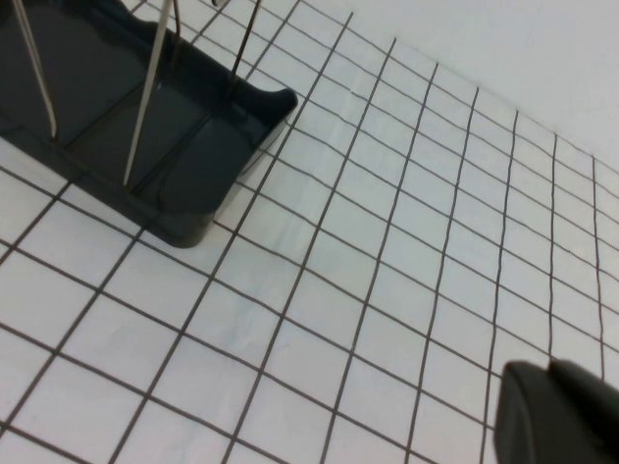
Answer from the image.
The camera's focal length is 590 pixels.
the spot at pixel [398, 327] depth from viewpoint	395 mm
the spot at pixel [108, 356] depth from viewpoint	303 mm
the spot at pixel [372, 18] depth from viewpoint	593 mm
